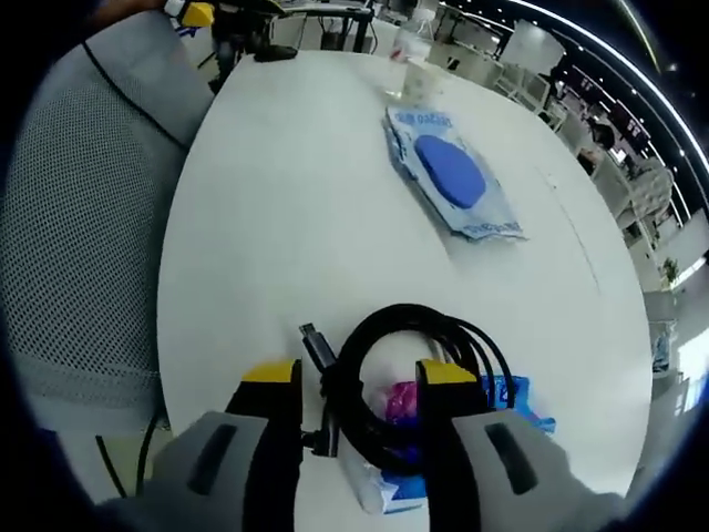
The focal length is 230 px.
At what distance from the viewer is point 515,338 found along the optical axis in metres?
0.22

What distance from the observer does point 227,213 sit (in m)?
0.22

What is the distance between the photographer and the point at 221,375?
16.1 cm

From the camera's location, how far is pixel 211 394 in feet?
0.48

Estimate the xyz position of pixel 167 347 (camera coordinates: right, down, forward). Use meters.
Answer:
(-0.189, 0.085, 0.162)

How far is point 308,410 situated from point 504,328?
0.748 ft

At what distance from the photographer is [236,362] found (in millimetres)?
169

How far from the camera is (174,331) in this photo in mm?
173

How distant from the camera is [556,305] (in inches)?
10.45

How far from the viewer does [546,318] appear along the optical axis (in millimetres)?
247

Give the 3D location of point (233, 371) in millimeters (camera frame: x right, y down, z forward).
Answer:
(-109, 95, 166)

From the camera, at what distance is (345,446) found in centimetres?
14.1

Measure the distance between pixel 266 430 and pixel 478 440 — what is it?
0.202 feet

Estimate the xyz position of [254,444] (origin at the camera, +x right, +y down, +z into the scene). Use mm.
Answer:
(-29, 51, 45)
